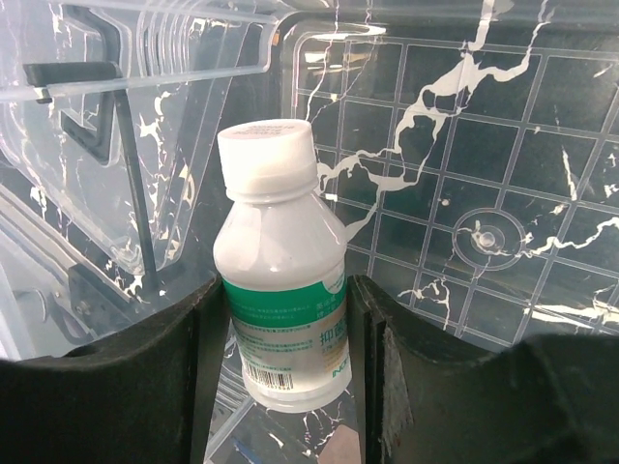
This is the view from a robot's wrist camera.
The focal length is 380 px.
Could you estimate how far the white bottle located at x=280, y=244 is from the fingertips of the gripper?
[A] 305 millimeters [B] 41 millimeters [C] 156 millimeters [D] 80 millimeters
[B] 41 millimeters
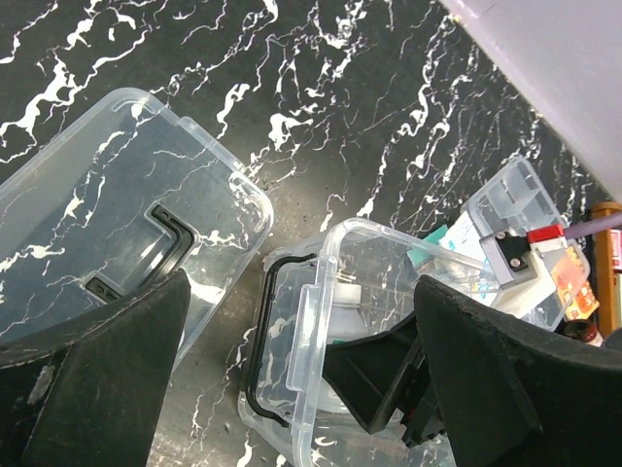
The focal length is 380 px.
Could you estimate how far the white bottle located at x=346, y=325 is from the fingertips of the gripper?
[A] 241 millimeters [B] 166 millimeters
[A] 241 millimeters
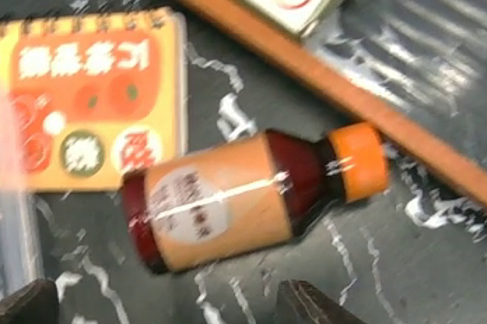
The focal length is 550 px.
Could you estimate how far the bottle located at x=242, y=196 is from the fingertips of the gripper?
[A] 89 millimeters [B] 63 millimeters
[B] 63 millimeters
